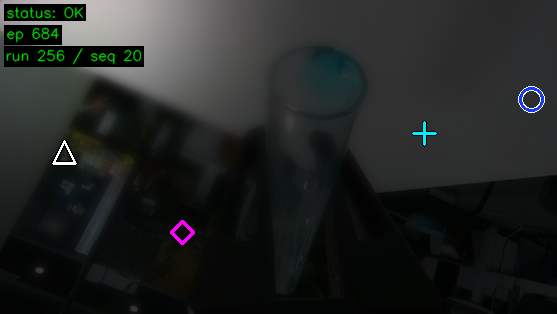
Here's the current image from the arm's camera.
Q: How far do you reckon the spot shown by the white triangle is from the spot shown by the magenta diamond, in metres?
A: approximately 1.12 m
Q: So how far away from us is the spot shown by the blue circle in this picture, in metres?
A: approximately 0.17 m
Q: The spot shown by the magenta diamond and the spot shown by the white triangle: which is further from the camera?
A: the spot shown by the magenta diamond
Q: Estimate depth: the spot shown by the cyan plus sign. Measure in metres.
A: approximately 0.24 m
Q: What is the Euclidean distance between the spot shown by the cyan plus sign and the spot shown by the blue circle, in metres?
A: approximately 0.08 m
